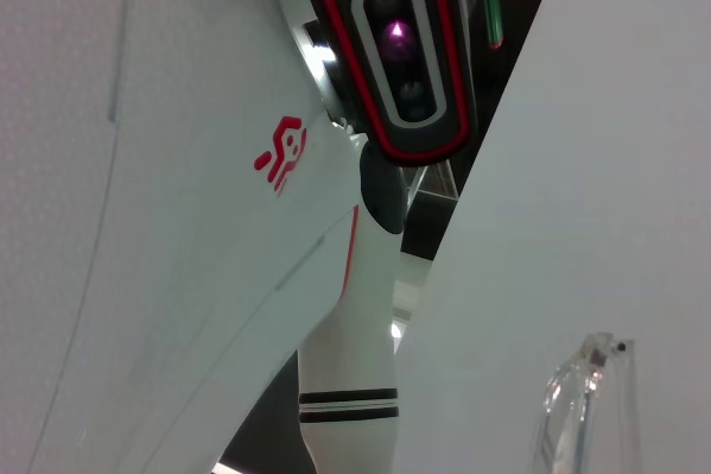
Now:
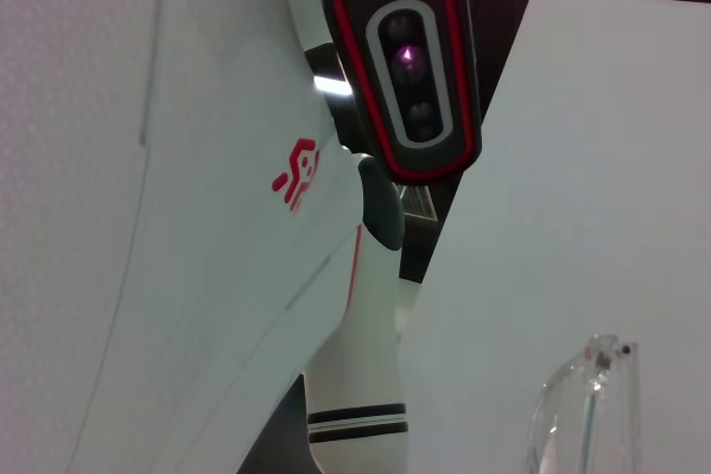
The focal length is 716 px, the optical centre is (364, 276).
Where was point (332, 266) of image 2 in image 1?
[326, 247]
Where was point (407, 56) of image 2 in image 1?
[396, 32]
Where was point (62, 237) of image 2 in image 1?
[24, 215]
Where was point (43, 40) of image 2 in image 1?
out of view
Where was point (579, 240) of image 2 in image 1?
[592, 223]
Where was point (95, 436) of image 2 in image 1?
[66, 417]
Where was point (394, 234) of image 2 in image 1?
[396, 217]
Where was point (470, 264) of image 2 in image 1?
[480, 245]
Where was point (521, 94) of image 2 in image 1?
[537, 72]
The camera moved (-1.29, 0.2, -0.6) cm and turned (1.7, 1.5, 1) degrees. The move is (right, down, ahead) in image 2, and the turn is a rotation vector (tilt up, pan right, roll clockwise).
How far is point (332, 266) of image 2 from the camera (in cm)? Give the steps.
Same point in image 1: (326, 247)
Lens distortion: small
Without the rotation = (326, 247) rotated by (-1.7, -1.5, -1) degrees = (307, 269)
Disparity in x = 307 - 332 = -25 px
Pixels from centre = 307 - 364 = -57 px
Depth = (focal length * move right - pixels from centre * move ahead) / disparity = (716 * (-1.29) - (-57) * (-0.6)) / (-25) = (-923.64 - 34.2) / (-25) = -957.84 / (-25) = 38.3 cm
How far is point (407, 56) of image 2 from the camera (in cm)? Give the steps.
Same point in image 1: (396, 32)
Lens distortion: small
Without the rotation = (396, 32) rotated by (-1.7, -1.5, -1) degrees = (373, 55)
Disparity in x = 373 - 407 = -34 px
Pixels from centre = 373 - 364 = 9 px
Depth = (focal length * move right - pixels from centre * move ahead) / disparity = (716 * (-1.29) - 9 * (-0.6)) / (-34) = (-923.64 - (-5.4)) / (-34) = -918.24 / (-34) = 27.0 cm
